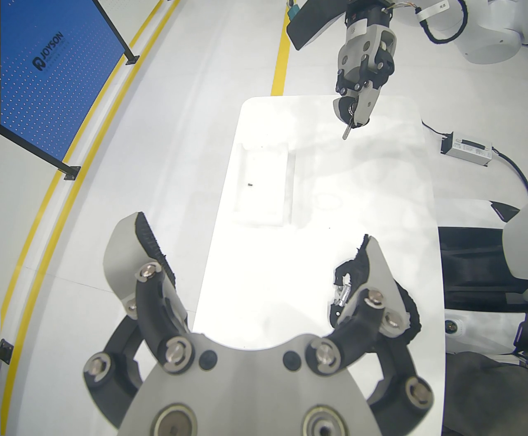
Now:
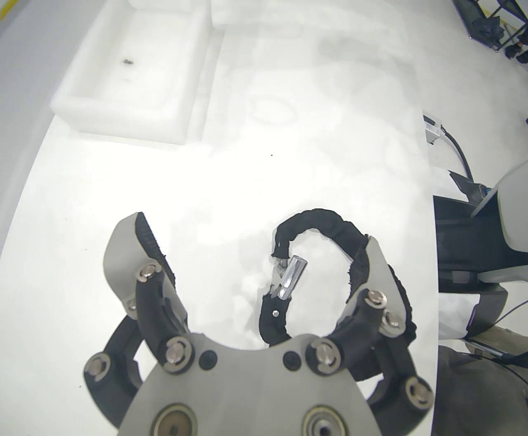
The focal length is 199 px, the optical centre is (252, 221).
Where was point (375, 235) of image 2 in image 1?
[396, 272]
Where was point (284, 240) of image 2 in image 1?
[339, 275]
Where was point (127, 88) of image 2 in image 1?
[252, 200]
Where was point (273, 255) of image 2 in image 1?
[334, 284]
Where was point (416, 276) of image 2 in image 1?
[426, 296]
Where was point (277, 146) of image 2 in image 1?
[332, 222]
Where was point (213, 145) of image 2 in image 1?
[297, 225]
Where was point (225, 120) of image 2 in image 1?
[302, 210]
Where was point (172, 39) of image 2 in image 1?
[269, 168]
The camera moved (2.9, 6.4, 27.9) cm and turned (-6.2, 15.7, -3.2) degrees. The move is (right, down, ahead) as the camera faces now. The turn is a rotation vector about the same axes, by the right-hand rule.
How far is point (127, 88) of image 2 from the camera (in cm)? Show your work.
In image 1: (252, 200)
Lens distortion: too large to triangulate
Estimated depth ≈ 27.4 cm
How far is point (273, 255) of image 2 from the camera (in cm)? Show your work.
In image 1: (334, 284)
Lens distortion: small
With the camera's turn undone = (334, 284) rotated by (6.2, -15.7, 3.2) degrees = (271, 260)
Shift in y = 260 − 255 = 5 px, too small to triangulate
Estimated depth ≈ 24.8 cm
